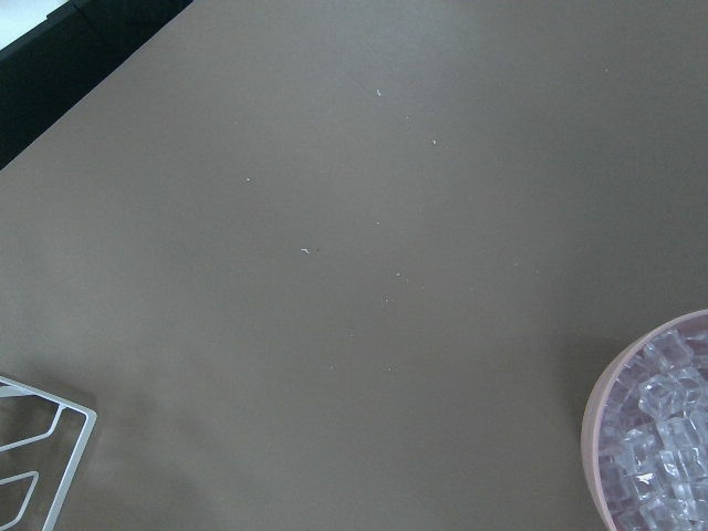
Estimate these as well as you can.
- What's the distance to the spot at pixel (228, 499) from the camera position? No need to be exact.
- 42 cm, roughly.
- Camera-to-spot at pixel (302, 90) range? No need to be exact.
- Roughly 49 cm.
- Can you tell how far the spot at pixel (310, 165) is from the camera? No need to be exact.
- Estimated at 47 cm.
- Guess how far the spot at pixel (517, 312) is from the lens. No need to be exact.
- Roughly 44 cm.
